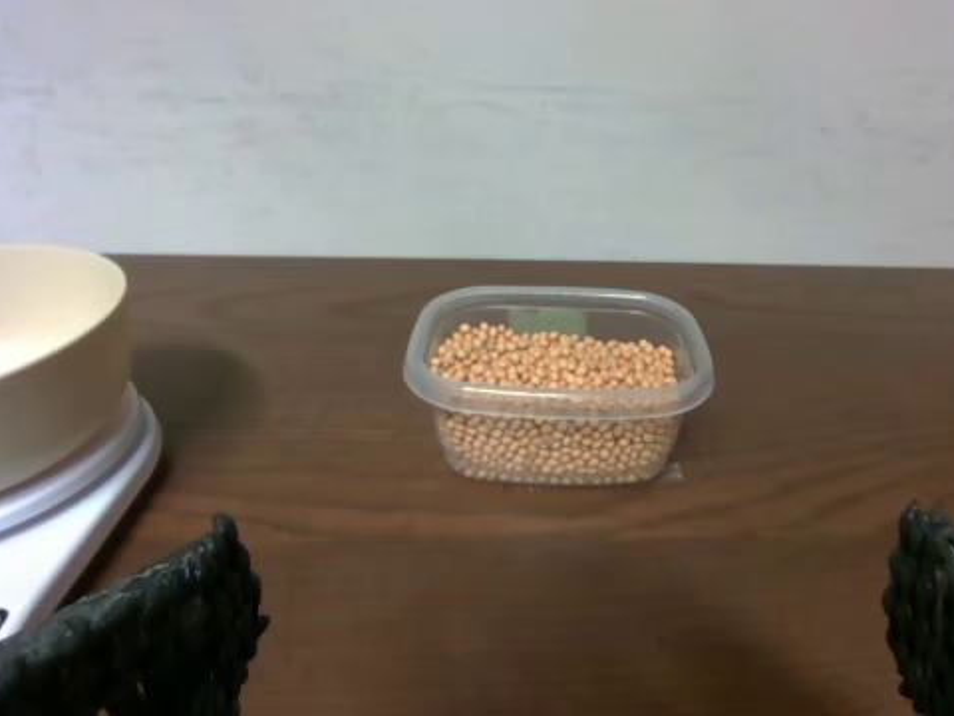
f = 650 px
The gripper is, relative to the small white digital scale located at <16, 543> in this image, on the right.
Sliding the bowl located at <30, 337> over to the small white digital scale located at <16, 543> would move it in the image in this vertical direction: down.
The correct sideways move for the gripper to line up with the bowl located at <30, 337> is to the left.
